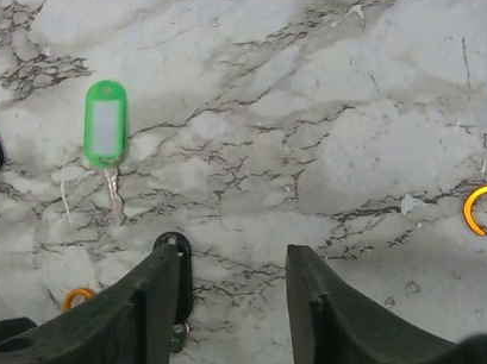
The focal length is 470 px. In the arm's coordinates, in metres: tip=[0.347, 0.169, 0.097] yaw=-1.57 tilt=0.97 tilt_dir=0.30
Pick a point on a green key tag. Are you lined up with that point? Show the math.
Green key tag: at (106, 98)
Spot straight below the gripper: (303, 238)
Offset right in the picture ≈ -0.109 m
Offset up in the picture ≈ 0.075 m
Picture right, in the arm's axes = (cos(yaw), sin(yaw)) = (cos(-1.57), sin(-1.57)) = (0.001, -1.000)
Picture up, in the arm's axes = (-sin(yaw), cos(yaw)) = (1.000, 0.001)
Move = offset right × picture right + offset up × picture up = -0.109 × (0.001, -1.000) + 0.075 × (1.000, 0.001) = (0.075, 0.109) m
Goal = tip + move = (0.347, 0.169) + (0.075, 0.109) = (0.422, 0.278) m
Distance to move = √(0.075² + 0.109²) = 0.132 m
Lined up (within 0.02 m)? 0.132 ≥ 0.02, so no
